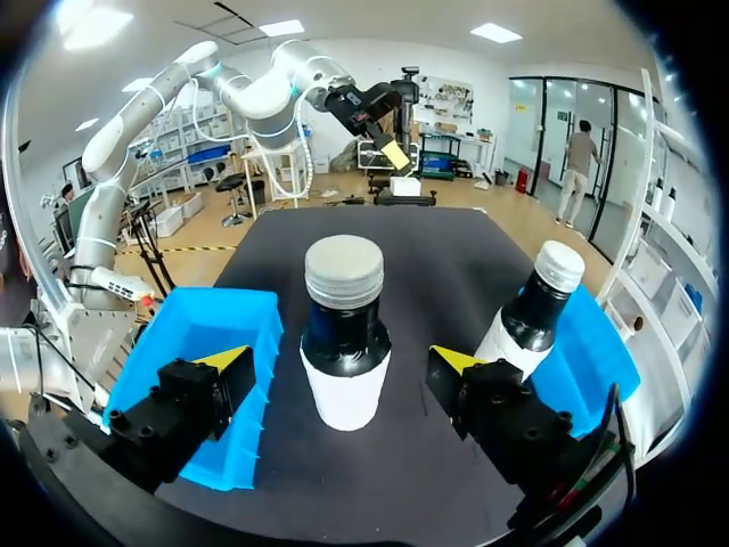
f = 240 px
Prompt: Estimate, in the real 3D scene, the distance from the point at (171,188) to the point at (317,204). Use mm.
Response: My estimate is 3164 mm.

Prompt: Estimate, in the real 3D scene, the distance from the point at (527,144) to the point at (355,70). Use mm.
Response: My estimate is 3419 mm.

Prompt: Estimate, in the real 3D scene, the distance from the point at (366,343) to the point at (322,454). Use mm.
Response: My estimate is 158 mm.

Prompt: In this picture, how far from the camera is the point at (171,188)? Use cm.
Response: About 343.1 cm from the camera.

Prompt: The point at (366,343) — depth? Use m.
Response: Close to 0.133 m.

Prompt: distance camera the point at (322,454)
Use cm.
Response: Depth: 18.6 cm.

